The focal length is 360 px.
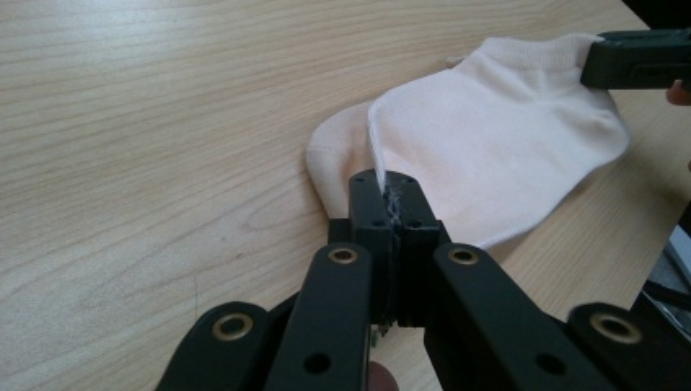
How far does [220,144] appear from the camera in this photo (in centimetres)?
13.5

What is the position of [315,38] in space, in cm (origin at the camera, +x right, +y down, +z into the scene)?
(-1.6, -8.2, 18.5)

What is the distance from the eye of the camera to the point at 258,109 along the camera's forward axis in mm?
150

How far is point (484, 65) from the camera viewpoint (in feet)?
0.610

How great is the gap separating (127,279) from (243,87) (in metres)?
0.089

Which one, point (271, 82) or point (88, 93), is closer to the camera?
point (88, 93)

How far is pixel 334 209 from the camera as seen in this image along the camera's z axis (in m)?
0.131

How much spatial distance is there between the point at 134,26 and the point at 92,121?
51 millimetres

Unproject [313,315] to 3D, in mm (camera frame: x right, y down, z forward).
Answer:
(-5, 19, 58)

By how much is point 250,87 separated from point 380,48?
0.284 feet

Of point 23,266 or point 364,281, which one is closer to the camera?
point 364,281

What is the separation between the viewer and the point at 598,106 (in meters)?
0.192

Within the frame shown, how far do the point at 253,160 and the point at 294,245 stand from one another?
0.122 ft

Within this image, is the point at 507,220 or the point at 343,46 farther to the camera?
the point at 343,46

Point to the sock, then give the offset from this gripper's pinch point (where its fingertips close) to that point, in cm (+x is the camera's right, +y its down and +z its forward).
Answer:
[489,139], offset (5.9, -3.4, 5.5)

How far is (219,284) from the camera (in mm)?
112

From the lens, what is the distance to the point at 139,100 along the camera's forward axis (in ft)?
0.430

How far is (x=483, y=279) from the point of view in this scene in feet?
0.218
